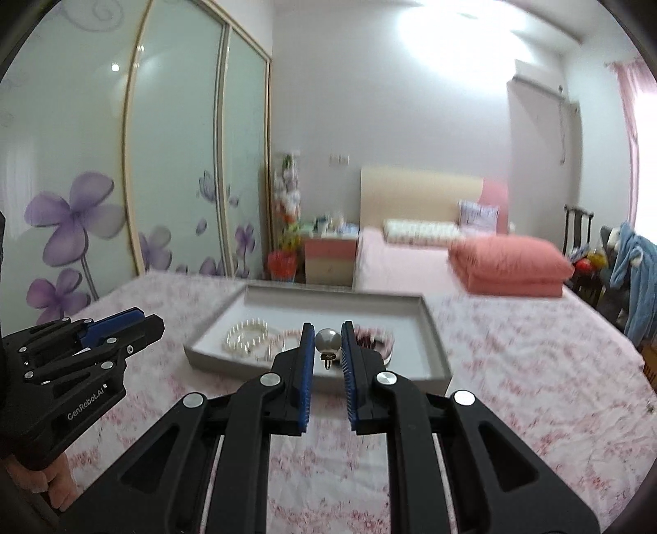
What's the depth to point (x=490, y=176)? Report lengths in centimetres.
198.5
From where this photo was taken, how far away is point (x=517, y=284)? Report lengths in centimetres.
104.5
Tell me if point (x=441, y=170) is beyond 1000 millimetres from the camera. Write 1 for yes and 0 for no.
1
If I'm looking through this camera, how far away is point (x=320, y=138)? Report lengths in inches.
84.3
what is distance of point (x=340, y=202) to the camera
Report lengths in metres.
2.313
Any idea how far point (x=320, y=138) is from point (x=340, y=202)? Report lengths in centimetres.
63.9
